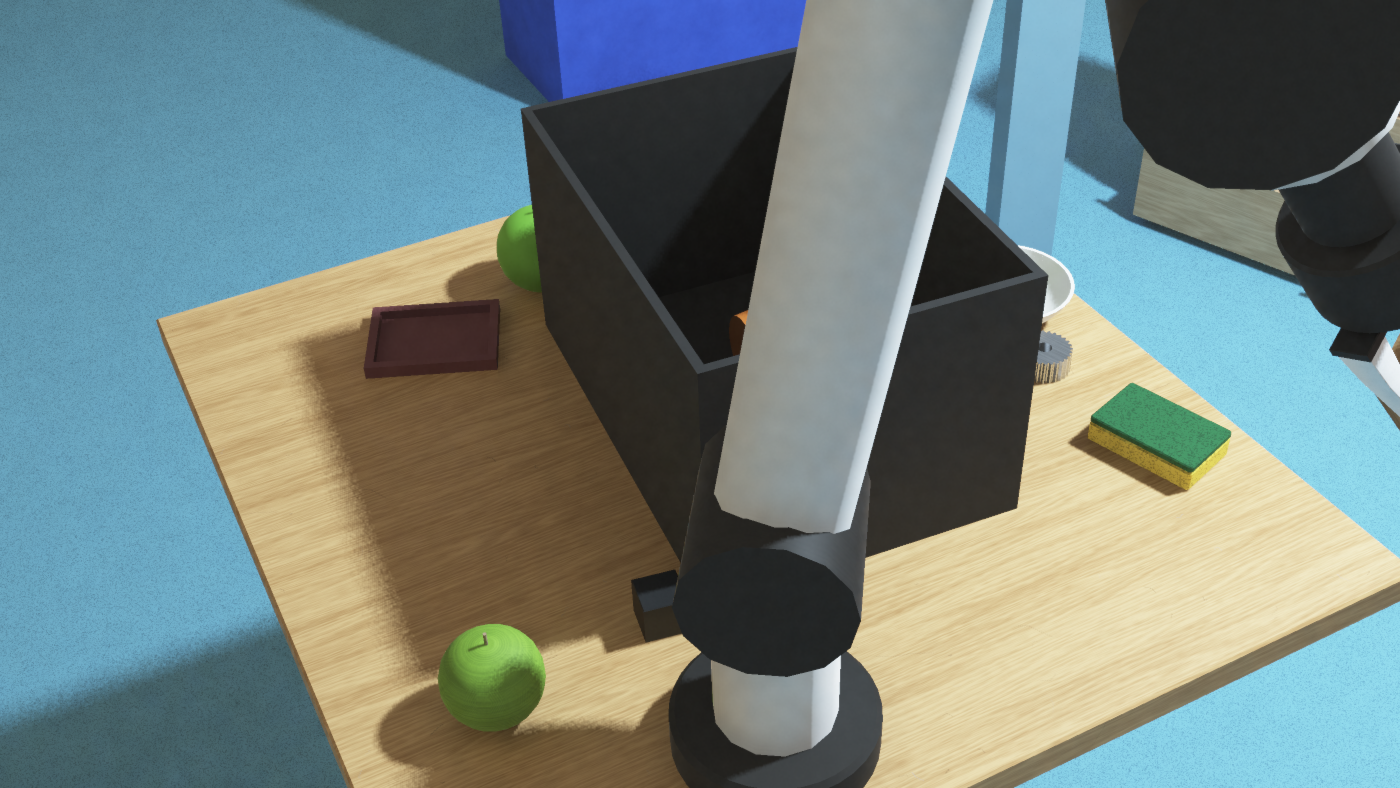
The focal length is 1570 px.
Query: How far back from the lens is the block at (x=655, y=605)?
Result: 110 cm from the camera.
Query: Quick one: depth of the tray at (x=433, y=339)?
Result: Maybe 140 cm.
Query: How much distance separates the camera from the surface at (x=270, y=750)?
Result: The surface at (x=270, y=750) sits about 201 cm away.
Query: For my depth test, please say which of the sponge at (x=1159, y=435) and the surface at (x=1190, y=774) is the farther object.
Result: The surface at (x=1190, y=774), it's more distant.
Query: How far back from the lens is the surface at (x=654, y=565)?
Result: It's 118 cm away.
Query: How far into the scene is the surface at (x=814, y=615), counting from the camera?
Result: Depth: 88 cm.
